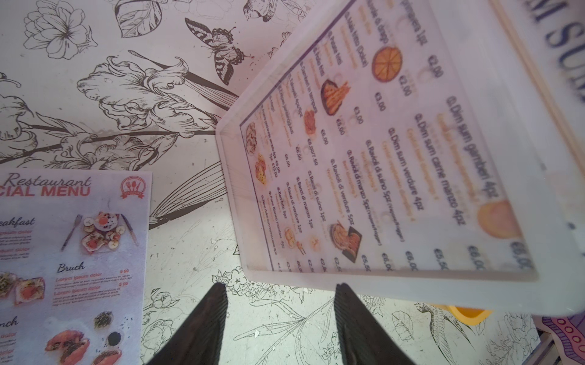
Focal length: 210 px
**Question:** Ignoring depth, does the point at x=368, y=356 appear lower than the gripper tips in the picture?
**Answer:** yes

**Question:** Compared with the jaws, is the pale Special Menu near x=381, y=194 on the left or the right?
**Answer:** right

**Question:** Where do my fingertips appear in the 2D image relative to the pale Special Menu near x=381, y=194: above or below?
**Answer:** below

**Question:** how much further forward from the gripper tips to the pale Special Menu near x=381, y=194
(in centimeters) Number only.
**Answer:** 3.2

